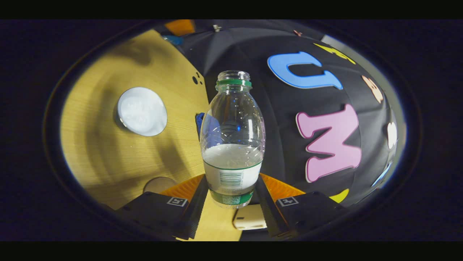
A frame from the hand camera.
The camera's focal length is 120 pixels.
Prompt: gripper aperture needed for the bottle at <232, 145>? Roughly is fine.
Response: Approx. 6cm

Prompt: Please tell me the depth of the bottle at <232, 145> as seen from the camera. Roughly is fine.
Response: Approx. 10cm

